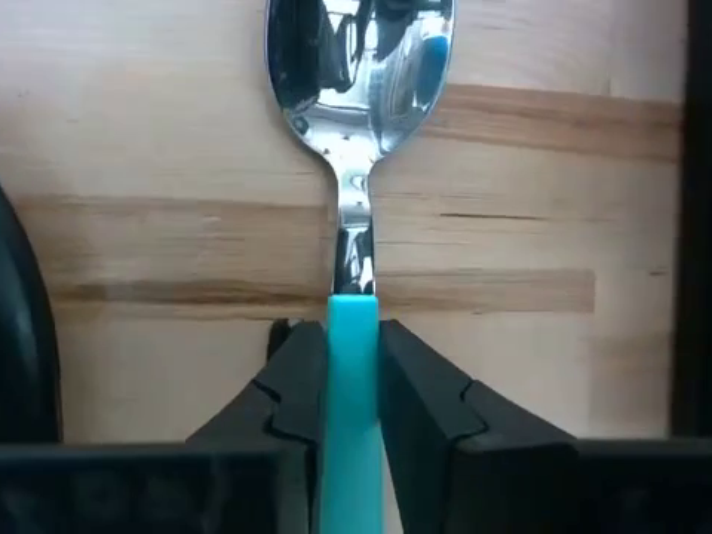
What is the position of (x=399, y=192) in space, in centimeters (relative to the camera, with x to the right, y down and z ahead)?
(1.0, -1.7, 11.1)

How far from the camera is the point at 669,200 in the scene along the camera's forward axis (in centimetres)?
13.2

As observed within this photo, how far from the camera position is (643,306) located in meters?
0.132

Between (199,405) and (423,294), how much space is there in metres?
0.055

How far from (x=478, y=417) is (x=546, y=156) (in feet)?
0.250

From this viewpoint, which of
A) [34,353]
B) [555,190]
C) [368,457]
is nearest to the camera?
[34,353]

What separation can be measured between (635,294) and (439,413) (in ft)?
0.287

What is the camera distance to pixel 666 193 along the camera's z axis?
13.1 centimetres

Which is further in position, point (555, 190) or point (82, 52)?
point (555, 190)

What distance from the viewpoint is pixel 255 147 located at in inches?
3.90

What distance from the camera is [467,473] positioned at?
0.062 metres

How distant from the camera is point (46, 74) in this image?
0.086 m

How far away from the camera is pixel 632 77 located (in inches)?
4.94

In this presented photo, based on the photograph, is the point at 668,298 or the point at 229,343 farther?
the point at 668,298

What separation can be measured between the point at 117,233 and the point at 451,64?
0.266 feet

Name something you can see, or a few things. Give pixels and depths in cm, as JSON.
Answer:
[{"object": "spoon", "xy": [359, 89], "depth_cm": 10.3}]

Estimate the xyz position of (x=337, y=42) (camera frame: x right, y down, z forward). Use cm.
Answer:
(-0.4, -4.7, 10.0)

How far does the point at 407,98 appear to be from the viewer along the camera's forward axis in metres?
0.104
